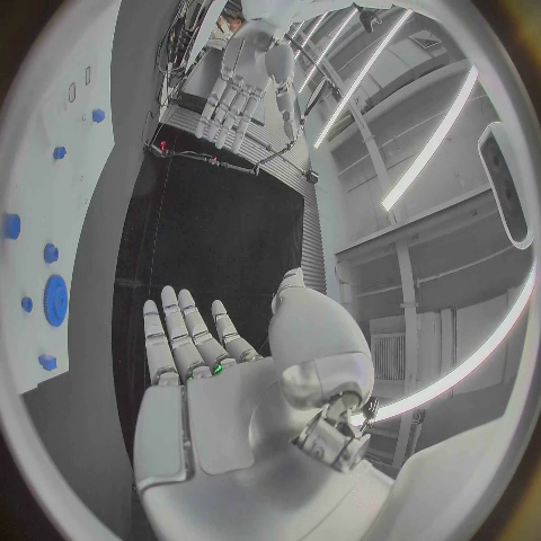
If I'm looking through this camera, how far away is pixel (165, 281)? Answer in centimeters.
72.2
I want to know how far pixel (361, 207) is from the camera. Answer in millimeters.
2469
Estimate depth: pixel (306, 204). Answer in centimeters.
167.8
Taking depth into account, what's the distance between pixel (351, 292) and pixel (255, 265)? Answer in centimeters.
165.2
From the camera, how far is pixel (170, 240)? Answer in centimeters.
75.3
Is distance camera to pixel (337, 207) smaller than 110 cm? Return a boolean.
False
